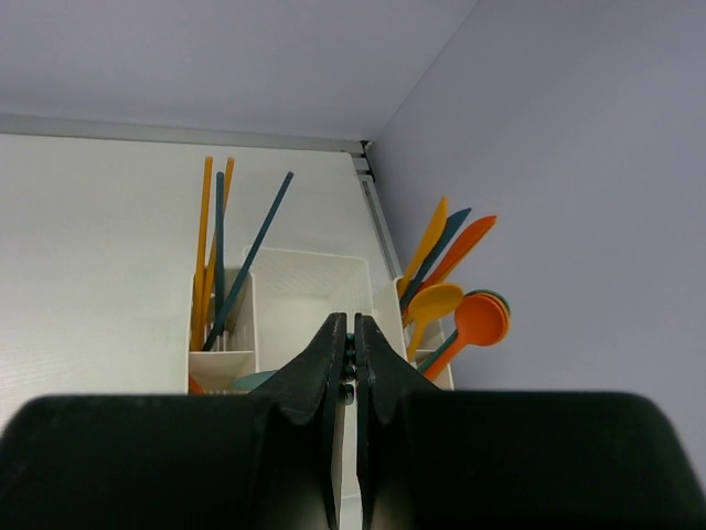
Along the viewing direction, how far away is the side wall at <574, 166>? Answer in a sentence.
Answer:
The range from the camera to the side wall at <574, 166> is 39.2 centimetres.
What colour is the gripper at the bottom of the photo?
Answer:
Black
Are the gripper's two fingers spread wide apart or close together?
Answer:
The gripper's two fingers are close together.
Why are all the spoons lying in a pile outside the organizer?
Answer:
They aren't; the visible spoons are standing in the organizer's right-hand side.
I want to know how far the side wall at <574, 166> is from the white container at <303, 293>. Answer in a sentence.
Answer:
The side wall at <574, 166> and the white container at <303, 293> are 28.9 centimetres apart.
